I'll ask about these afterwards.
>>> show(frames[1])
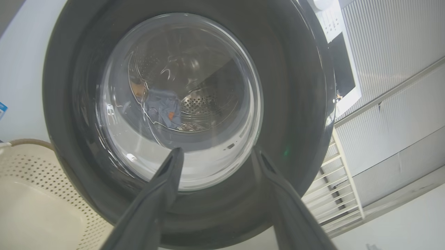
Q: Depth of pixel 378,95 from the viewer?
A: 121.4 cm
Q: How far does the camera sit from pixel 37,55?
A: 28.7 cm
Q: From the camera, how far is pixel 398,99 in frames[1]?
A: 122.1 cm
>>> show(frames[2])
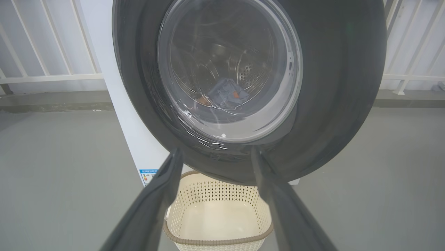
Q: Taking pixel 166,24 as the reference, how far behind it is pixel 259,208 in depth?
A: 16.4 cm
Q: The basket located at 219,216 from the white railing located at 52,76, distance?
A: 131.3 cm
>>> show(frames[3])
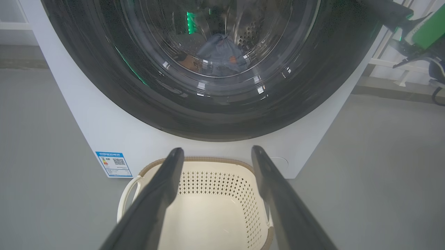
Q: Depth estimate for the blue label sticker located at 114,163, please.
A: 43.4 cm
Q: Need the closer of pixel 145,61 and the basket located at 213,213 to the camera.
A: pixel 145,61
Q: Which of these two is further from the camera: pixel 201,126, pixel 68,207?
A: pixel 68,207
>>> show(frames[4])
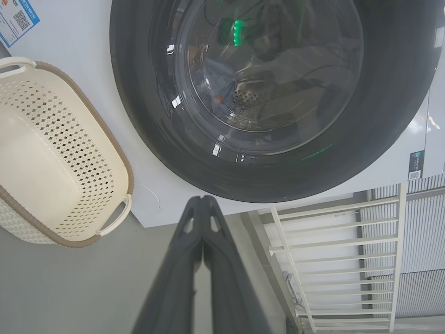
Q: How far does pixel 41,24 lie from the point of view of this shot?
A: 34.8 cm
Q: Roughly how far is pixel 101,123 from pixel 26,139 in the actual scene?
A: 14.8 cm
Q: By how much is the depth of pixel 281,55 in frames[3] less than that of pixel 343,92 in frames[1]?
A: 10.7 cm
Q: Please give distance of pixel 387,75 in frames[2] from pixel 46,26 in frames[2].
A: 231.3 cm
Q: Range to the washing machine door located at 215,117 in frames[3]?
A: 31.9 cm
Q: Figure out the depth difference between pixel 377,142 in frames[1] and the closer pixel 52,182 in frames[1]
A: 99.3 cm
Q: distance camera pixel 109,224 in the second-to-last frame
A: 39.4 cm
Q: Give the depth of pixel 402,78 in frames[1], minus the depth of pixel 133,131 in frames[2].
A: 68.8 cm
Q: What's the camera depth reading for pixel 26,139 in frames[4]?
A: 40.6 cm
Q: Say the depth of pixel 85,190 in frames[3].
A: 44.7 cm
